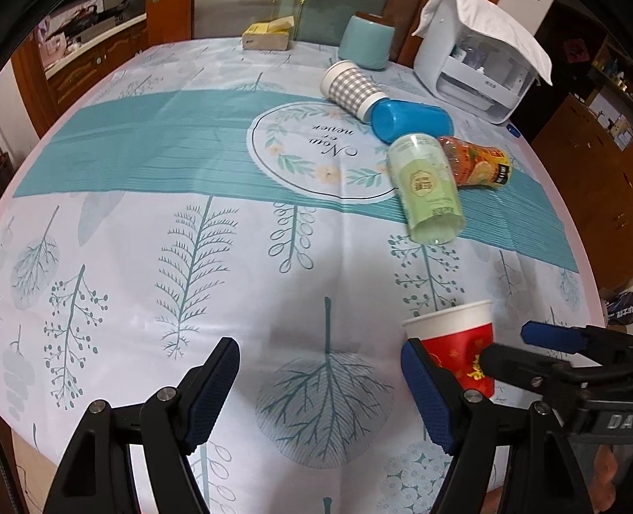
Question: For the spot at (147, 281) and the spot at (301, 94), which is farther from the camera?
Answer: spot at (301, 94)

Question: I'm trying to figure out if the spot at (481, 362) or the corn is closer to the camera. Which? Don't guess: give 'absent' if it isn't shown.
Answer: absent

Question: Locate the green bottle and estimate the distance from the camera (centimetres). Don't guess: give 'absent' if it isn't shown.
Answer: (430, 186), 21.3 centimetres

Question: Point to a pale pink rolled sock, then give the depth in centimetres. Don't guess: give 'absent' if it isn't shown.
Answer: absent

Question: At which pixel can you see a blue cup, and how far away, in centimetres? Don't guess: give 'absent' if it isn't shown.
Answer: (410, 122), 28.2 centimetres

Question: Does this frame include the orange juice bottle? Return a boolean.
Answer: True

Question: What's the length of the vector from the spot at (412, 190) to the spot at (140, 307)? (Unit: centimetres) Number only.
Answer: 25.1

Question: Give a pixel on the checked cup, and its distance along the optical axis in centimetres. Don't guess: give 'absent' if it isn't shown.
Answer: (351, 90), 30.0 centimetres

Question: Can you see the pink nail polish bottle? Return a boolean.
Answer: False

